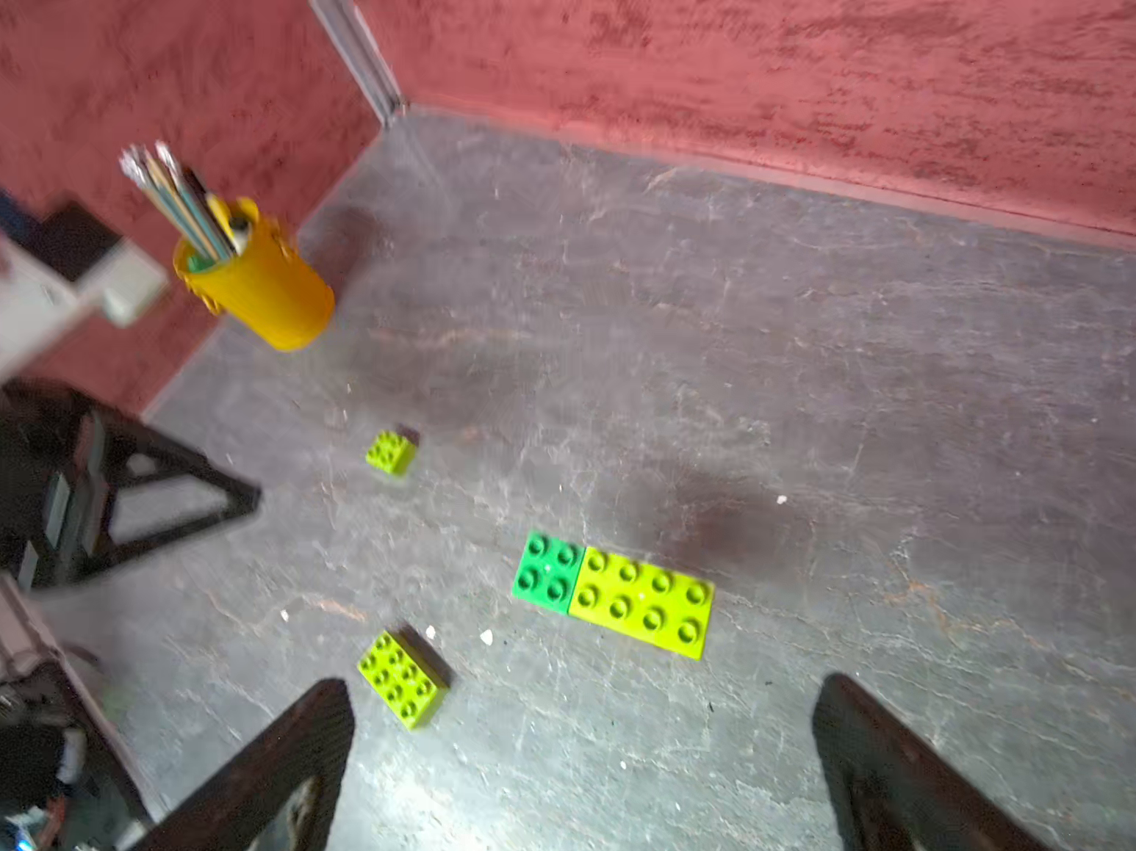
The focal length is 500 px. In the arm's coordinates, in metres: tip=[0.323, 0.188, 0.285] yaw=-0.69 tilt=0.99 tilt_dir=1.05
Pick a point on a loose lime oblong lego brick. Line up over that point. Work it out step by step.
Loose lime oblong lego brick: at (404, 678)
Going straight down, the gripper lands at: (683, 722)
Error right in the image ≈ -0.196 m
Error up in the image ≈ 0.025 m
Image right, in the arm's axes = (cos(yaw), sin(yaw)) = (cos(-0.69), sin(-0.69)) = (0.771, -0.637)
Image up, in the arm's axes = (-sin(yaw), cos(yaw)) = (0.637, 0.771)
Move = error right × image right + error up × image up = -0.196 × (0.771, -0.637) + 0.025 × (0.637, 0.771) = (-0.135, 0.144) m
Goal = tip + move = (0.323, 0.188) + (-0.135, 0.144) = (0.188, 0.332) m
Length of the move = √((-0.135)² + 0.144²) = 0.197 m
Lined up already (within 0.02 m)? 0.197 ≥ 0.02, so no
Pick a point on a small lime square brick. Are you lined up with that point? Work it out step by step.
Small lime square brick: at (390, 452)
Going straight down, the gripper lands at: (683, 722)
Error right in the image ≈ -0.238 m
Error up in the image ≈ 0.198 m
Image right, in the arm's axes = (cos(yaw), sin(yaw)) = (cos(-0.69), sin(-0.69)) = (0.771, -0.637)
Image up, in the arm's axes = (-sin(yaw), cos(yaw)) = (0.637, 0.771)
Move = error right × image right + error up × image up = -0.238 × (0.771, -0.637) + 0.198 × (0.637, 0.771) = (-0.057, 0.304) m
Goal = tip + move = (0.323, 0.188) + (-0.057, 0.304) = (0.266, 0.492) m
Length of the move = √((-0.057)² + 0.304²) = 0.309 m
Lined up (within 0.02 m)? 0.309 ≥ 0.02, so no
